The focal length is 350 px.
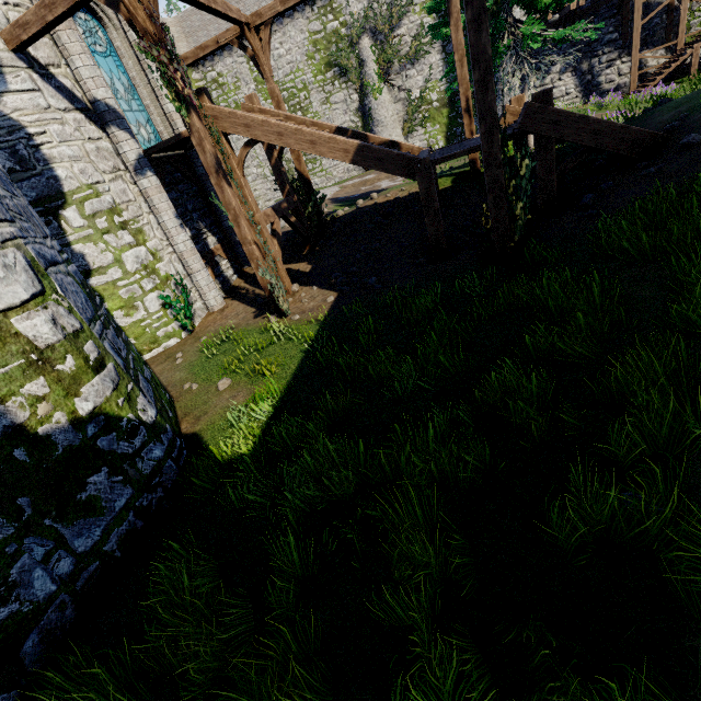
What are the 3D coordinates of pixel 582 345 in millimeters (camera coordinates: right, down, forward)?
(2961, -63, 4480)

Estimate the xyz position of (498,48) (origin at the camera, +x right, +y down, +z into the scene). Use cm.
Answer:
(522, -1061, 1232)

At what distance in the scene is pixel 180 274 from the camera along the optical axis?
11.1 metres

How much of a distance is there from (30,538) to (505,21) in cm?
1822

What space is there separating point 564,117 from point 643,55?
2551 centimetres

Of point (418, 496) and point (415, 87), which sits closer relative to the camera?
point (418, 496)

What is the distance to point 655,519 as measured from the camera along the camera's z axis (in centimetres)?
265

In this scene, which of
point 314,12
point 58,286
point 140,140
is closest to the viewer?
point 58,286

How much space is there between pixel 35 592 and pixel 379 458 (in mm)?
3913

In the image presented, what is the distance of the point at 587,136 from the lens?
7719mm

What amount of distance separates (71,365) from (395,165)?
801cm

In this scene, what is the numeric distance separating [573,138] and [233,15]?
10.0 metres

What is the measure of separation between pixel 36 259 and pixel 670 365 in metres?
7.50

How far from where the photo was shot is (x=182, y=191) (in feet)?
40.0

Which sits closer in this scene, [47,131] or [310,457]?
[310,457]

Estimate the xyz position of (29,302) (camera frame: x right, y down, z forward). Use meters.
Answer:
(-3.67, -0.54, 4.00)

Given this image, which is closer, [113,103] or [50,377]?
[50,377]

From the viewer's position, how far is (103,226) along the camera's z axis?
9.41m

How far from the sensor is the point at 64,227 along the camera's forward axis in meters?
8.95

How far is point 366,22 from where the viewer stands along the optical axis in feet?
89.3

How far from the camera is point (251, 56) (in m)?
11.8

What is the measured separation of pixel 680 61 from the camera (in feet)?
67.9

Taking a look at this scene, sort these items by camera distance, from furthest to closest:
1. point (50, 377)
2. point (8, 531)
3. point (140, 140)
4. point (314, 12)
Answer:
point (314, 12)
point (140, 140)
point (50, 377)
point (8, 531)
